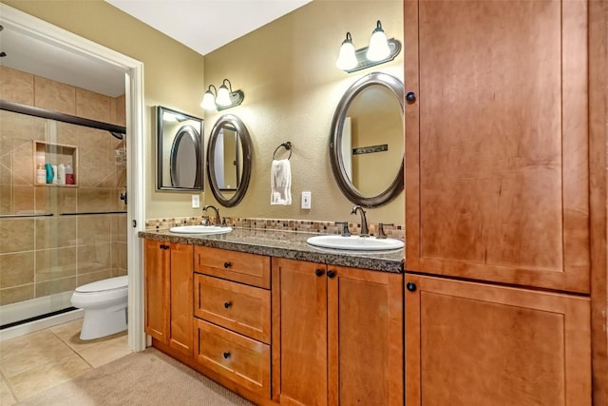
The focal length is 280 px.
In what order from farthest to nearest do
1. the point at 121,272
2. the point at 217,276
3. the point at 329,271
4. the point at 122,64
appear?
the point at 121,272 > the point at 122,64 > the point at 217,276 > the point at 329,271

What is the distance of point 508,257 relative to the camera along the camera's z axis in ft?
2.79

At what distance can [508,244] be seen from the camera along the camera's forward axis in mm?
855

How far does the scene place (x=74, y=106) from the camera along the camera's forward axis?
301cm

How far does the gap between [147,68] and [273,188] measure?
4.51ft

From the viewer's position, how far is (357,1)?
175cm

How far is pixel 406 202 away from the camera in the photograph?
1.02m

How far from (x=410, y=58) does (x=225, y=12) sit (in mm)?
1670

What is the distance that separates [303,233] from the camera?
191 centimetres

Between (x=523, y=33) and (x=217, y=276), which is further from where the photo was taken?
(x=217, y=276)

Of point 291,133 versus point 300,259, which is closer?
point 300,259

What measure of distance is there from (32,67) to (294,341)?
133 inches

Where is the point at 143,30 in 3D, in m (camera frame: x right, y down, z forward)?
(-1.23, -1.32, 2.15)

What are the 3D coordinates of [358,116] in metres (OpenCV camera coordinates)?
(0.34, -0.54, 1.75)

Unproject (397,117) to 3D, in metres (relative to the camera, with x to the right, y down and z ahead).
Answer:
(0.54, -0.50, 1.63)

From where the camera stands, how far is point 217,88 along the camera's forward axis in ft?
8.27

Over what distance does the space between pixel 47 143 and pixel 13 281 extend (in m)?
1.35

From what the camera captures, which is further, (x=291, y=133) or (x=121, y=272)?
(x=121, y=272)

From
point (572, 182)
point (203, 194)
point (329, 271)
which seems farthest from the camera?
point (203, 194)

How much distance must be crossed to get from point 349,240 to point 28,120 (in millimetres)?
3235

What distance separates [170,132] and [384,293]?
2.12m

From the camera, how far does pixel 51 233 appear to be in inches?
112

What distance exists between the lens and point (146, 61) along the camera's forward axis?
7.11 ft
